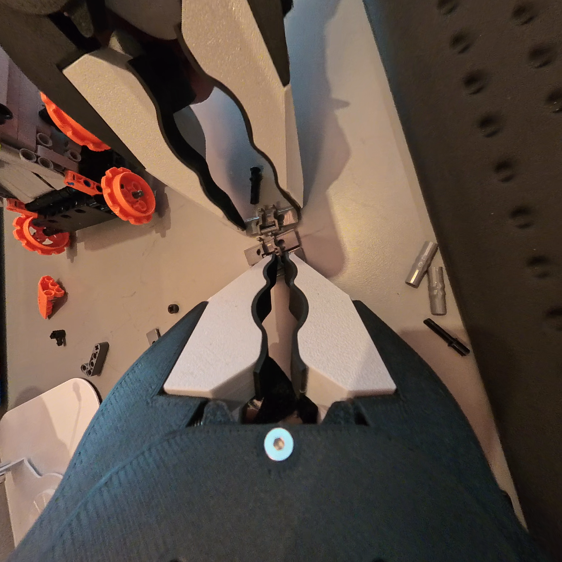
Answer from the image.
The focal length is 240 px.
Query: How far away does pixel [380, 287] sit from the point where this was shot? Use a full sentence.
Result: Along the camera's viewing axis, pixel [380, 287] is 13.6 centimeters out.
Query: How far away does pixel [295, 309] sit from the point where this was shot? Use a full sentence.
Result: Along the camera's viewing axis, pixel [295, 309] is 10.8 centimeters out.
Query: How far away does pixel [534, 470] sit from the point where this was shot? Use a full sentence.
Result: Along the camera's viewing axis, pixel [534, 470] is 10.0 centimeters out.
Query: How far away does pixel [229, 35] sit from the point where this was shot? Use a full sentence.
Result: Along the camera's viewing axis, pixel [229, 35] is 8.2 centimeters out.
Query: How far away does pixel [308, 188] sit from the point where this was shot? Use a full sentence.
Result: Along the camera's viewing axis, pixel [308, 188] is 15.4 centimeters out.
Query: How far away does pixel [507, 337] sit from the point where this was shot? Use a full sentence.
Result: Along the camera's viewing axis, pixel [507, 337] is 10.3 centimeters out.
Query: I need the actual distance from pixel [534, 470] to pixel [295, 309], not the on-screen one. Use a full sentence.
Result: Pixel [534, 470] and pixel [295, 309] sit about 12.2 centimeters from each other.
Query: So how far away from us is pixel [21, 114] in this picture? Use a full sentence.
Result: The camera sees pixel [21, 114] at a depth of 13.6 centimeters.
